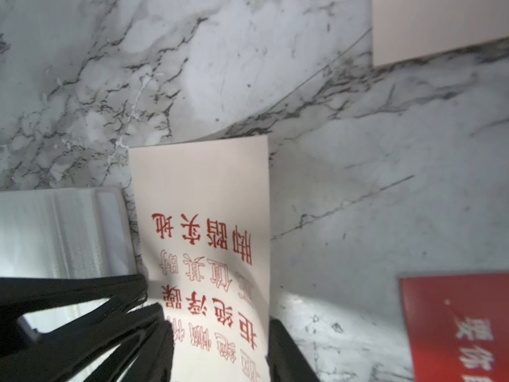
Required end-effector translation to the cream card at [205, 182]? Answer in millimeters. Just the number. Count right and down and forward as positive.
(-8, -43, 49)

